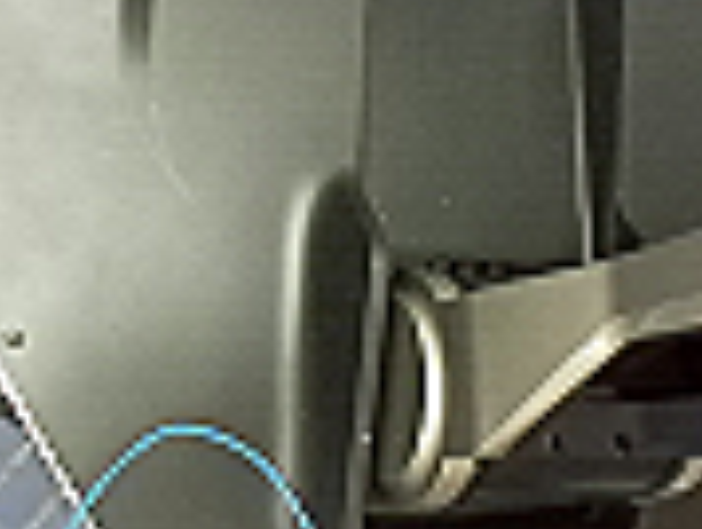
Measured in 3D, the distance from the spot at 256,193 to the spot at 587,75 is 274 mm.
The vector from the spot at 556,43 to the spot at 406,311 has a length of 277 mm.
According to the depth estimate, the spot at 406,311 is 359 mm from the camera.
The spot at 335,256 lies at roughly 387 mm from the camera.
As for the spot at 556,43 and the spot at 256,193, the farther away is the spot at 556,43.
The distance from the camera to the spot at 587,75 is 523 mm.
